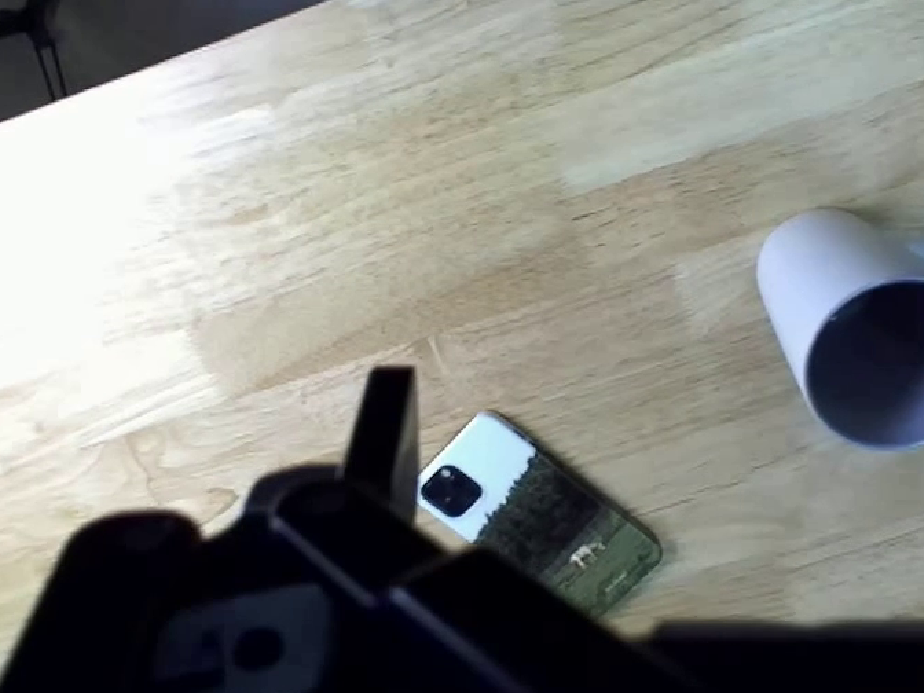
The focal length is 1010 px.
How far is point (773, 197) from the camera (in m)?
0.54
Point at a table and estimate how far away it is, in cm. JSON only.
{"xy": [470, 239], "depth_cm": 55.2}
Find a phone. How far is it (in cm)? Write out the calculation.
Pixel: (568, 530)
Edge pixels: (442, 448), (637, 585)
Size in the image = sqrt((637 - 442)**2 + (585 - 448)**2) = 238 px
Real size ~ 15.0 cm
Distance = focal length * real size / size in the image = 1010 * 15.0 / 238 = 63.7 cm
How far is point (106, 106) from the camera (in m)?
0.53
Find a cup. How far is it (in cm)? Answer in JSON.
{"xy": [813, 275], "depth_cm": 46.7}
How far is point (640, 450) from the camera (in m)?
0.60
